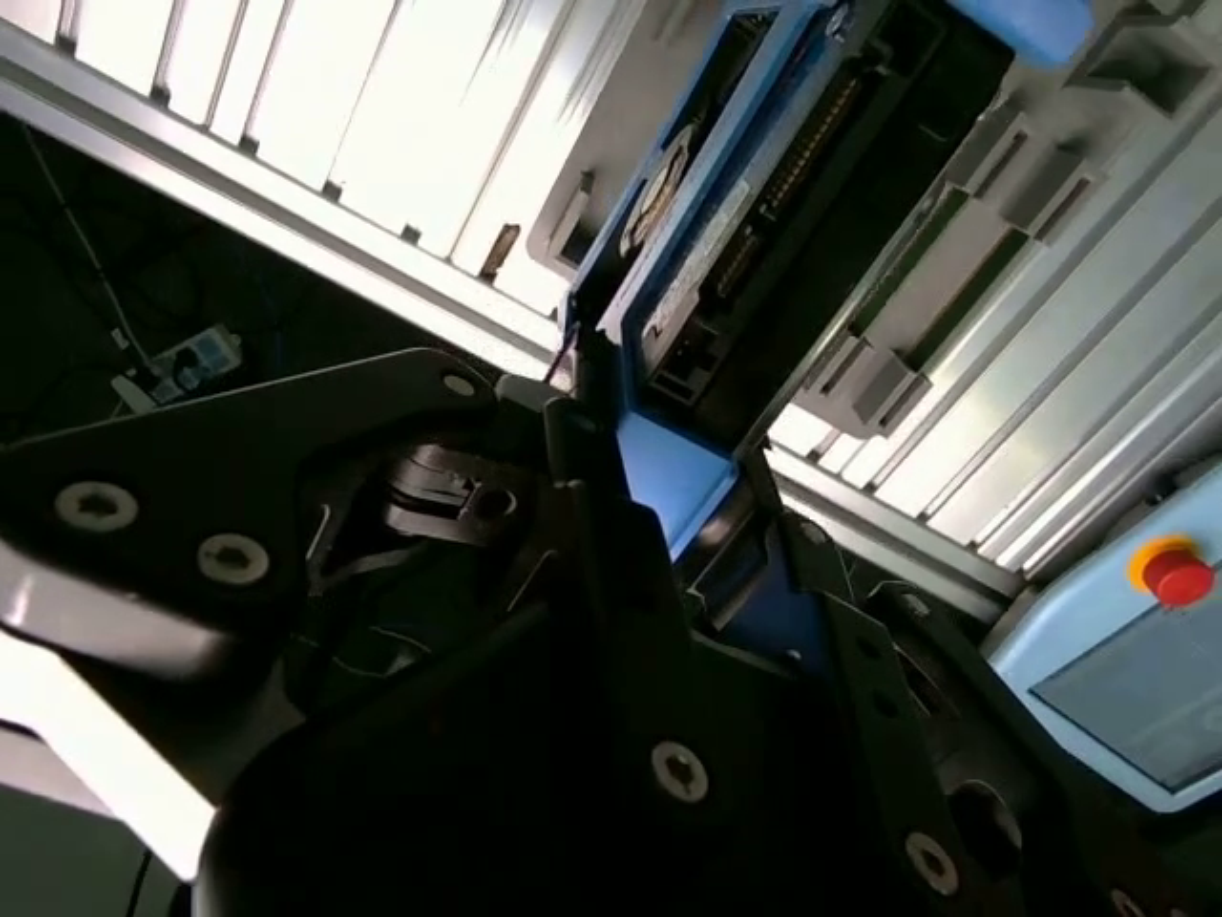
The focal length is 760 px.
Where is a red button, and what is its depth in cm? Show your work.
Pixel: (1177, 574)
Endpoints: (1158, 598), (1198, 558)
Apparent span = √((1198 − 1158)² + (598 − 558)²) = 57 px
True span ≈ 2.8 cm
Depth = focal length × true span / apparent span = 760 × 2.8 / 57 = 37.3 cm
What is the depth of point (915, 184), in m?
0.11
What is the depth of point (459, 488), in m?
0.10
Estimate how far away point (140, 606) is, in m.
0.06
